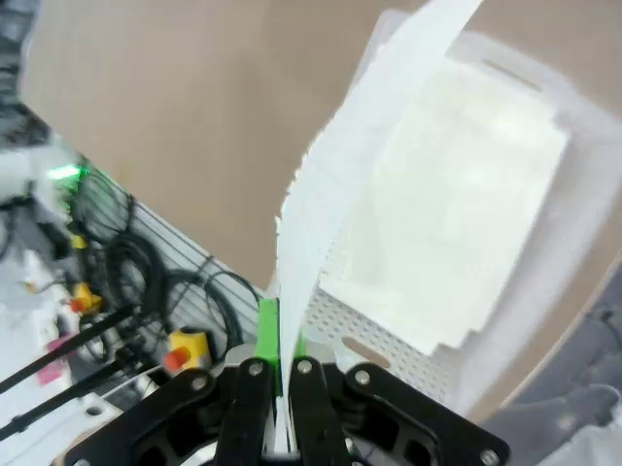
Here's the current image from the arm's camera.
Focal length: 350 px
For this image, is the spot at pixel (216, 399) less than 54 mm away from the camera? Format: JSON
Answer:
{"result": false}
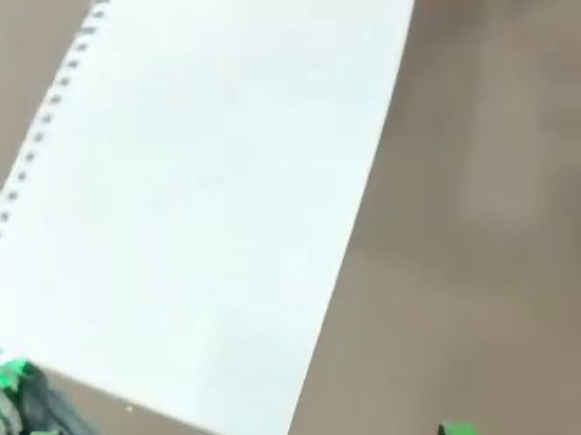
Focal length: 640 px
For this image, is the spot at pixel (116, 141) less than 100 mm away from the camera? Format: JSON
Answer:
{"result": false}
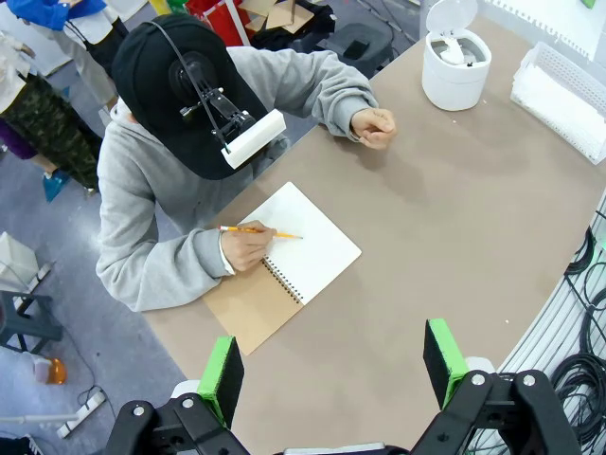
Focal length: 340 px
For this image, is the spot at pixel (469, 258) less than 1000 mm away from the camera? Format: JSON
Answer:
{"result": true}
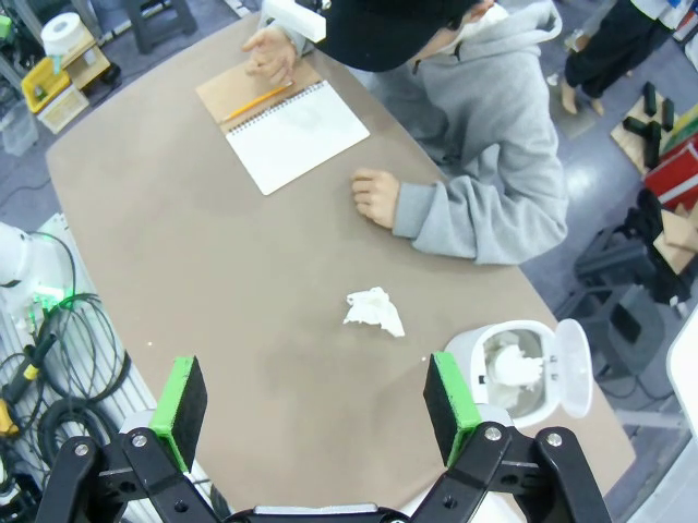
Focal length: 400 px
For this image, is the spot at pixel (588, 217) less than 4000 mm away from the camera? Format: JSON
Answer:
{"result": true}
